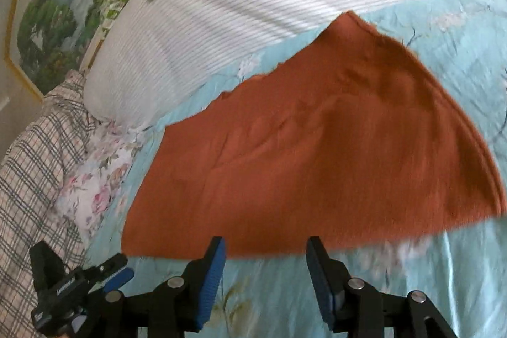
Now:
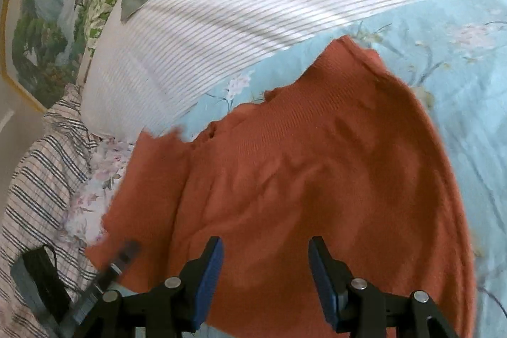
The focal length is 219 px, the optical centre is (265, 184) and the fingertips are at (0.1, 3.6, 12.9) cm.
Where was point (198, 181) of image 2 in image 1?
[212, 139]
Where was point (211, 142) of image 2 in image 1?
[225, 104]
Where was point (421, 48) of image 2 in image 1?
[406, 28]
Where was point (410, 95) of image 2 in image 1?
[404, 49]
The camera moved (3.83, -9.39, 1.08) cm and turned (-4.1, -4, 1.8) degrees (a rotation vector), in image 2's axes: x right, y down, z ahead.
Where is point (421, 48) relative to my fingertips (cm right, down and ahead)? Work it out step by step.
Same point in image 1: (406, 28)
Lens distortion: too large to triangulate
Depth: about 15.9 cm
Right of the camera: about 17.2 cm
Down from the camera: about -15.0 cm
Offset = (right, down, depth) - fingertips = (17.2, -15.0, 15.9) - (0.1, 3.6, 12.9) = (17.1, -18.6, 3.0) cm
Between the fingers? no
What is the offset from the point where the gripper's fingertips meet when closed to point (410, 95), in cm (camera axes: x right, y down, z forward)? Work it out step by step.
Same point in image 1: (404, 49)
Lens distortion: too large to triangulate
Depth: about 13.4 cm
Right of the camera: about 11.5 cm
Down from the camera: about -7.0 cm
Offset = (right, down, depth) - fingertips = (11.5, -7.0, 13.4) - (0.1, 3.6, 12.9) = (11.4, -10.6, 0.5) cm
Between the fingers? no
